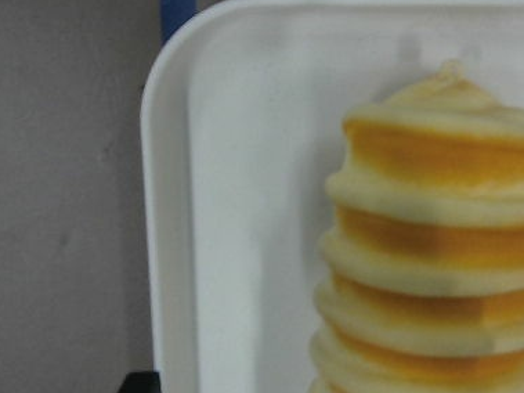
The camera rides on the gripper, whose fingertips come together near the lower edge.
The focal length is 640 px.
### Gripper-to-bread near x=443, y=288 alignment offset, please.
2.1 cm right and 2.7 cm up.

